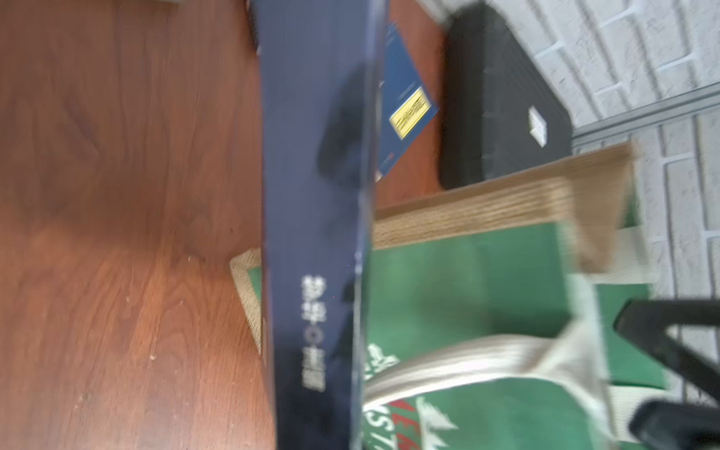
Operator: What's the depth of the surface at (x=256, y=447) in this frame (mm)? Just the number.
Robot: 273
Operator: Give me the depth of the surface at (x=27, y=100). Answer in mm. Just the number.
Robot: 199
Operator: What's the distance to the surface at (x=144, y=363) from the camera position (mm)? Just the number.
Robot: 223
